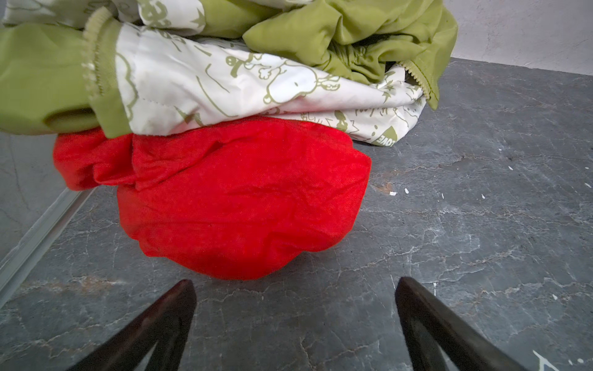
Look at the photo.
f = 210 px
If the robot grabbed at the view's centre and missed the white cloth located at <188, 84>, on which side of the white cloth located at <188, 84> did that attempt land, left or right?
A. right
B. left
A
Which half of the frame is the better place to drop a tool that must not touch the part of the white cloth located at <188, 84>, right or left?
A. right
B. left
A
